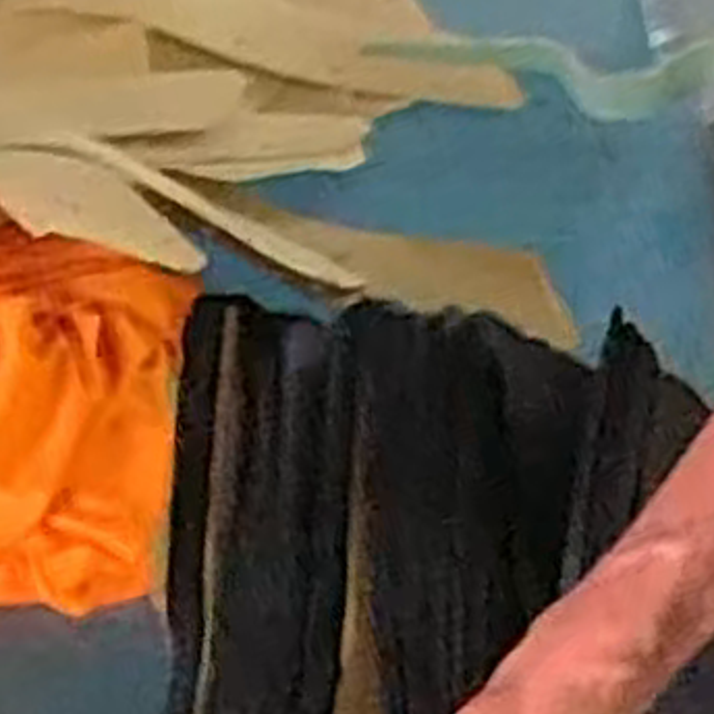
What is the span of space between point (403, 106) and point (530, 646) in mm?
473

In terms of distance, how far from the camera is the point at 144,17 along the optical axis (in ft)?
2.788

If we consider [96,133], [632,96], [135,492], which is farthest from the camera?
[96,133]

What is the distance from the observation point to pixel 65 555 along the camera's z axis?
1.967 ft

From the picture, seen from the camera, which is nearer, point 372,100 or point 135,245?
point 135,245

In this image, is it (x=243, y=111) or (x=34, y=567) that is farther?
(x=243, y=111)

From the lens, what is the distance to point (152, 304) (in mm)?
660

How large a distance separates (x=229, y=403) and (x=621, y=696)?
0.973 feet

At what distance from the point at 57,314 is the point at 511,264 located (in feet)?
0.787

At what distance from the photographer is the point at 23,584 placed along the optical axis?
61.9 centimetres

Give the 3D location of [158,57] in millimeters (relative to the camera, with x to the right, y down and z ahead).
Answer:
(-108, -164, 837)

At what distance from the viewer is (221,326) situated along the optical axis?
696 millimetres

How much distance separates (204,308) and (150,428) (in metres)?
0.094

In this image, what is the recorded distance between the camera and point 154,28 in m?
0.850

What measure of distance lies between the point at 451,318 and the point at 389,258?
2.94 inches

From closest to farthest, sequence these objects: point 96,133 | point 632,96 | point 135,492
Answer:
1. point 135,492
2. point 632,96
3. point 96,133

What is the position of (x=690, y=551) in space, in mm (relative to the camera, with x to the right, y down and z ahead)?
(95, 55, 417)

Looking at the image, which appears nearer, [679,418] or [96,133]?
[679,418]

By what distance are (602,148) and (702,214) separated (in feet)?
0.275

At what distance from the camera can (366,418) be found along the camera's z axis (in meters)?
0.665

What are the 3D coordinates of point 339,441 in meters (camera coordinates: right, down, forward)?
(-0.008, 0.037, 0.657)

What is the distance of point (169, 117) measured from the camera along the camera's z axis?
0.799 metres

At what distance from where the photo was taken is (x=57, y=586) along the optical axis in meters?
0.602
